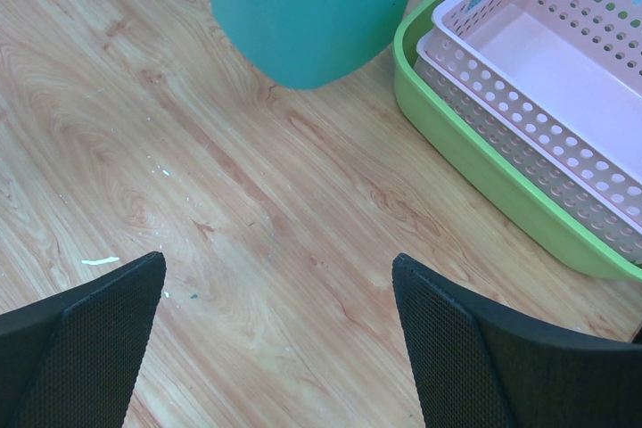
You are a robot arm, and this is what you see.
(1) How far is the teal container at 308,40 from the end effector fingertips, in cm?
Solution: 30.5
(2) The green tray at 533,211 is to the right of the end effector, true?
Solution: yes
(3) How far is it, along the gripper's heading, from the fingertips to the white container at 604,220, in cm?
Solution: 12.8
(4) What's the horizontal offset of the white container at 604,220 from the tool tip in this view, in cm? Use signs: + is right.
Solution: +27.7
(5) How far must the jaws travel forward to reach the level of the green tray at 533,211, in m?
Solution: 0.146
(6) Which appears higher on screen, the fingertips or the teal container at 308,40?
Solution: the teal container at 308,40
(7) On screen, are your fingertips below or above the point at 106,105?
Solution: below
